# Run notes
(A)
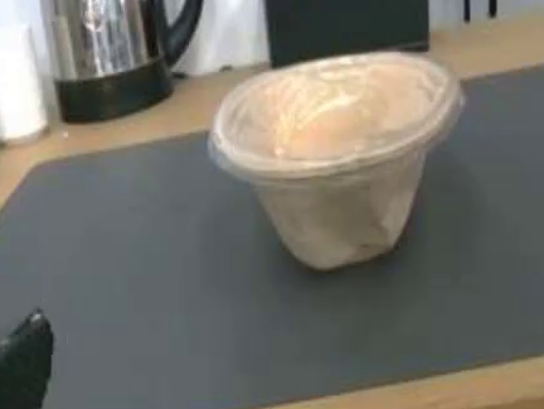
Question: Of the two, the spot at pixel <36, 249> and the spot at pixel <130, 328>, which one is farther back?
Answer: the spot at pixel <36, 249>

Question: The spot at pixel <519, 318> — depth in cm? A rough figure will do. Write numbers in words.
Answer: thirty centimetres

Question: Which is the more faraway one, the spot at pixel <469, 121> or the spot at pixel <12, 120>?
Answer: the spot at pixel <12, 120>

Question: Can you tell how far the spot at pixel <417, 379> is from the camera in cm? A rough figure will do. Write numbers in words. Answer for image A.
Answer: twenty-seven centimetres

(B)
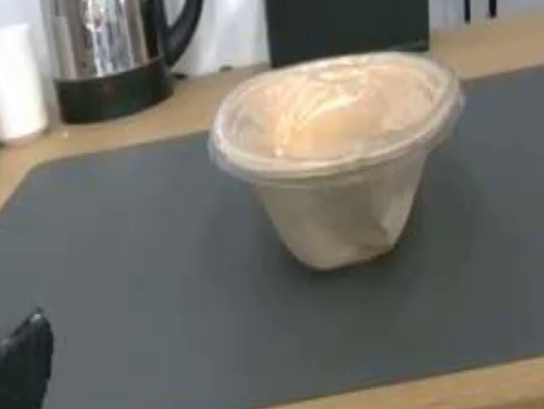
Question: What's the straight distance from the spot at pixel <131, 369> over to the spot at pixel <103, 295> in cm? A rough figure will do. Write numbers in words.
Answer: eight centimetres

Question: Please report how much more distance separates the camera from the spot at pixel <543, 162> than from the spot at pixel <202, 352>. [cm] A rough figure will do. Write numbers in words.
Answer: thirteen centimetres

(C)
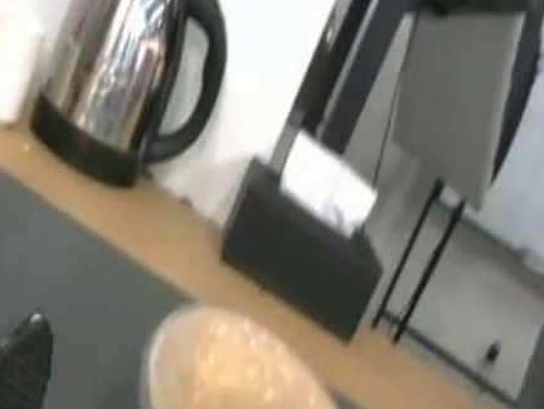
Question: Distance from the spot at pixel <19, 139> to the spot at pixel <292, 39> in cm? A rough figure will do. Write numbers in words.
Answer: thirty-eight centimetres

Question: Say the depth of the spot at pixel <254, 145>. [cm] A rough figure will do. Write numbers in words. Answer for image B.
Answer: forty centimetres

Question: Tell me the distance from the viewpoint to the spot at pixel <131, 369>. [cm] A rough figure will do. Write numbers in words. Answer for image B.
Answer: thirty-one centimetres

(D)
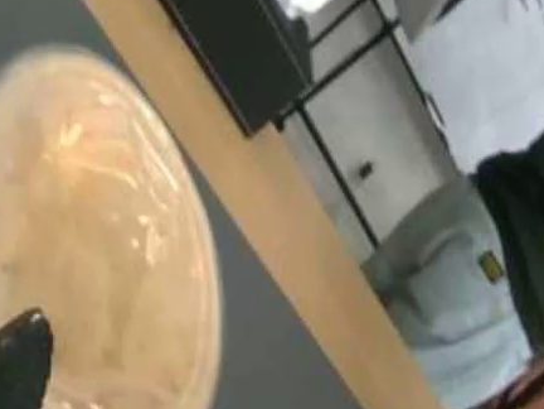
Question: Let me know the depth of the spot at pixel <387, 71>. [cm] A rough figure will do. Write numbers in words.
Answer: two hundred ninety-four centimetres

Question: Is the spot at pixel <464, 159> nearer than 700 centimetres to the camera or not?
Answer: yes

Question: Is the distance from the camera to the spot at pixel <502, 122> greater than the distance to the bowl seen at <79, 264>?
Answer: yes

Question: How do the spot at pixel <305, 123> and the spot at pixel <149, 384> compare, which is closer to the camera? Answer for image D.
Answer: the spot at pixel <149, 384>

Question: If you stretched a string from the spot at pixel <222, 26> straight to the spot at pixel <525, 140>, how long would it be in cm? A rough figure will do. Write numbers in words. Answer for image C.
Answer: two hundred twenty-one centimetres

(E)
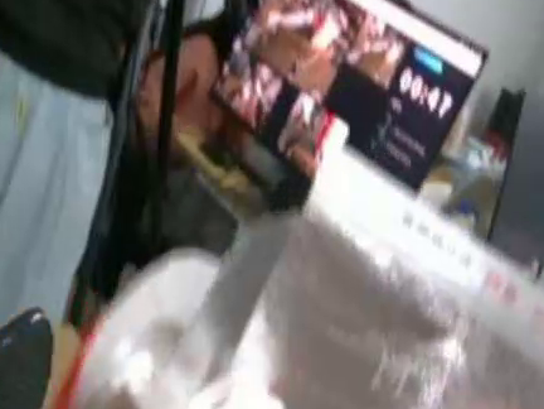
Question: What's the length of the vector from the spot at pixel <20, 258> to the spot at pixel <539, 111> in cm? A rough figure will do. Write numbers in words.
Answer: one hundred thirty-nine centimetres

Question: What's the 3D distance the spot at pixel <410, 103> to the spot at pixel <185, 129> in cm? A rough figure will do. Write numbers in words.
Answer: fifty-nine centimetres

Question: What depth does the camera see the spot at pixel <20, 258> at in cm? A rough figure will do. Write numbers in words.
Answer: ninety-two centimetres

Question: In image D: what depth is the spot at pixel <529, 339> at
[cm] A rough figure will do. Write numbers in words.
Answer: one hundred twenty-nine centimetres

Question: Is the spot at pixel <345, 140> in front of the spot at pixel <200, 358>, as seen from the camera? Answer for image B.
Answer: no

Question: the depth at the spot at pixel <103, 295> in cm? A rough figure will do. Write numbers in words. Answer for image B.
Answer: thirty-eight centimetres

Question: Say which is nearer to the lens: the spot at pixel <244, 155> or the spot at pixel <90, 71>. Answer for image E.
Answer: the spot at pixel <90, 71>

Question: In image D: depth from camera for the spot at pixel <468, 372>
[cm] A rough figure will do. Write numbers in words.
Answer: one hundred thirty-one centimetres

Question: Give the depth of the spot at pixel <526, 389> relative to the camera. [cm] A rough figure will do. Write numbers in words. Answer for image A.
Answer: twenty-six centimetres

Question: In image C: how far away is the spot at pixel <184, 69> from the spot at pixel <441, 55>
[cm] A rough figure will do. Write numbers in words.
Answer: one hundred twenty-six centimetres

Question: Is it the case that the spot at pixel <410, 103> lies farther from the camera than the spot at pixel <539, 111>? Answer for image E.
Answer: no

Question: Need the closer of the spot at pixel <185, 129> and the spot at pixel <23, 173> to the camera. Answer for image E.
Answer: the spot at pixel <23, 173>

